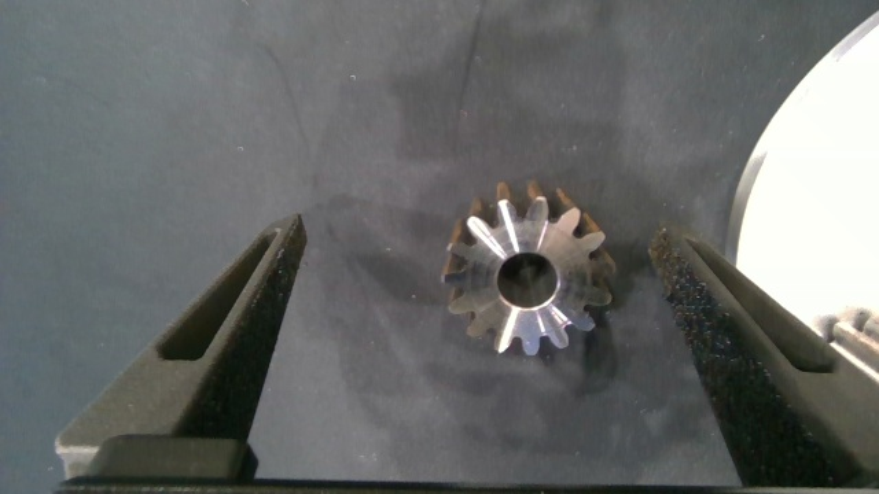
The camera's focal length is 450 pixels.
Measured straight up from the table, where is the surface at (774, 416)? approx. 62 millimetres
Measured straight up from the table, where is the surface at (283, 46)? approx. 0 millimetres
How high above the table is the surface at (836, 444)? approx. 71 millimetres
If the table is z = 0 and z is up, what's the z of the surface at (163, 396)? approx. 75 millimetres
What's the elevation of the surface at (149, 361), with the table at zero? approx. 69 millimetres
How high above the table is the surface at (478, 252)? approx. 21 millimetres
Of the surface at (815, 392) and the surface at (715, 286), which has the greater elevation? the surface at (815, 392)
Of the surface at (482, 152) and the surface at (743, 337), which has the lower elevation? the surface at (482, 152)
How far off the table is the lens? approx. 128 millimetres
